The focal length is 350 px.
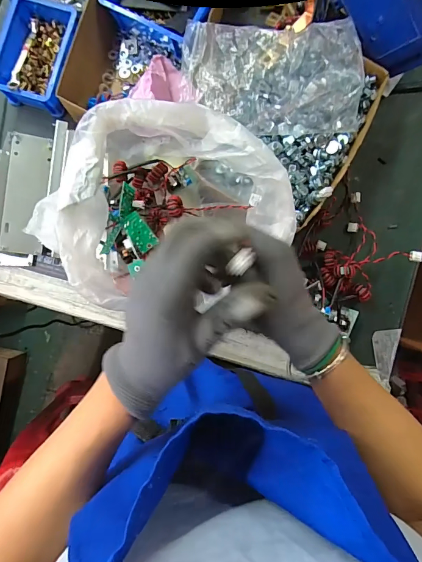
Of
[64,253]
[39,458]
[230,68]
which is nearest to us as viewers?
[39,458]

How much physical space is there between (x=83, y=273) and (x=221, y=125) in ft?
0.779

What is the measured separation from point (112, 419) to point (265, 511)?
0.122 metres

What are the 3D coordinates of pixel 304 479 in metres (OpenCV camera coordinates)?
(0.054, 0.115, 0.205)

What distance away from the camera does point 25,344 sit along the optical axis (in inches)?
50.67

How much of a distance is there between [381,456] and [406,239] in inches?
13.95

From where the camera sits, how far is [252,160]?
406 mm

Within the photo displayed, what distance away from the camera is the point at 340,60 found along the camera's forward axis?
44.3 centimetres

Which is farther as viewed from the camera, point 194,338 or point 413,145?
point 413,145

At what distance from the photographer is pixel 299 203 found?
19.93 inches

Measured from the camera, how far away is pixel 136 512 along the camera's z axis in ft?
0.590

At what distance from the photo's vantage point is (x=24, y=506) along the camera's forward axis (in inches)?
10.53

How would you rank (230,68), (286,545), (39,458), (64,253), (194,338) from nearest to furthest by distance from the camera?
(286,545) < (194,338) < (39,458) < (64,253) < (230,68)

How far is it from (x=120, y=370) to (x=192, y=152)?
27.6 cm

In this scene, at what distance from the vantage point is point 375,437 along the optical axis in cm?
30.5

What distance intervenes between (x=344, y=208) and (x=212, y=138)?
0.835 feet

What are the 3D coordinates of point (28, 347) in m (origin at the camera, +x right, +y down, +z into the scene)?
(-0.669, 0.242, 1.291)

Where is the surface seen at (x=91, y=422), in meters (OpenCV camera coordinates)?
(-0.091, 0.108, 0.269)

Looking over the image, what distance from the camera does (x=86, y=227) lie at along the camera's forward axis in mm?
410

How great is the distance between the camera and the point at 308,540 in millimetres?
198

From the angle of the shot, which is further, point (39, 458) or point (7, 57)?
point (7, 57)

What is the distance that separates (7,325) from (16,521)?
1150 mm

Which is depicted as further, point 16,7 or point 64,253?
point 16,7
